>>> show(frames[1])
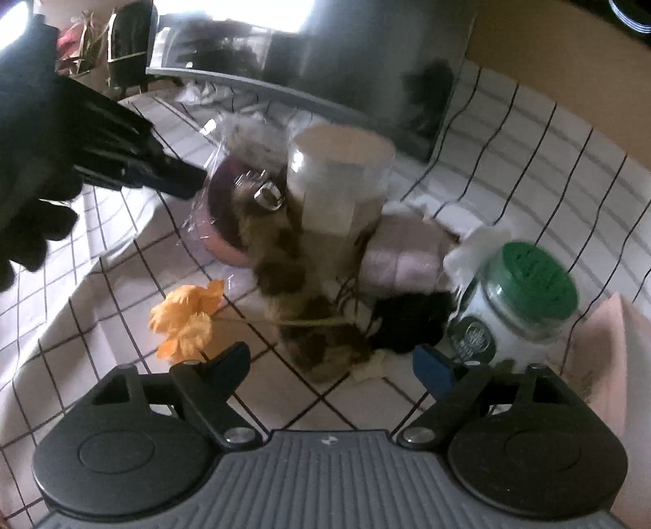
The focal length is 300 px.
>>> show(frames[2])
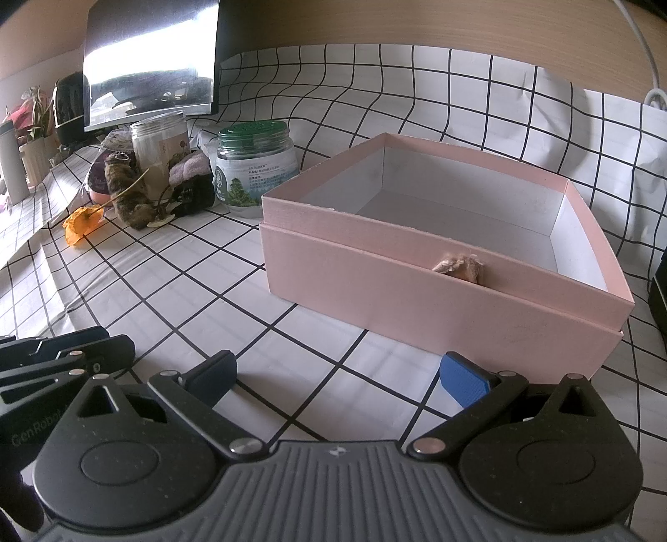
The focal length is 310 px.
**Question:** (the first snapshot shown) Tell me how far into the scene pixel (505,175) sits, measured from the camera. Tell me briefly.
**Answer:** Judging by eye, pixel (505,175) is 0.250 meters from the camera.

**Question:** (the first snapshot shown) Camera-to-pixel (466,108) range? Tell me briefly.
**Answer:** Pixel (466,108) is at a depth of 0.286 meters.

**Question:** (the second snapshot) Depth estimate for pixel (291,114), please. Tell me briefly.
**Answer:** The distance between the lens and pixel (291,114) is 0.357 meters.

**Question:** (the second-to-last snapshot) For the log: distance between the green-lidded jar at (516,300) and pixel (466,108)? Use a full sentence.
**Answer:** From the green-lidded jar at (516,300) to pixel (466,108) it is 0.255 meters.

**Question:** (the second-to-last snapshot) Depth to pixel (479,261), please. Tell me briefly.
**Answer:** In camera coordinates, pixel (479,261) has a depth of 0.180 meters.

